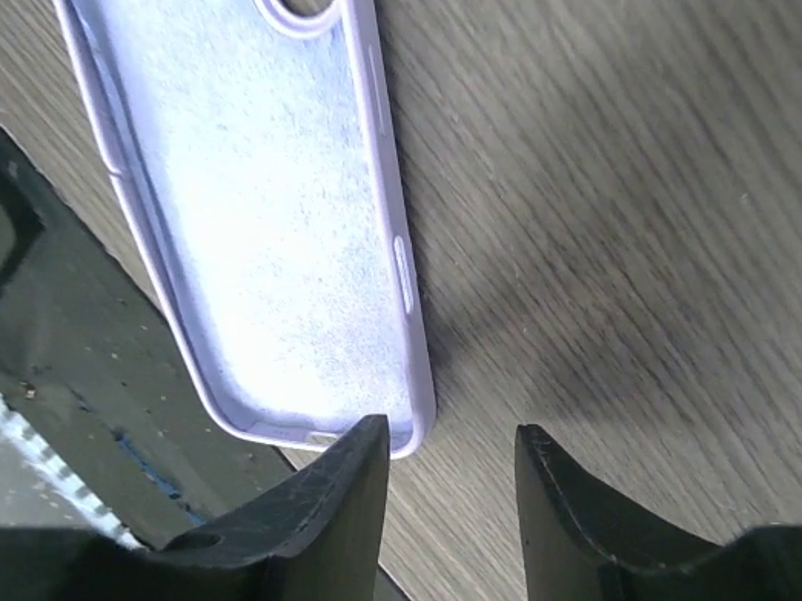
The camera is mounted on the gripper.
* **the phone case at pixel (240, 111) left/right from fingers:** 5 cm left
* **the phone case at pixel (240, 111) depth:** 14 cm
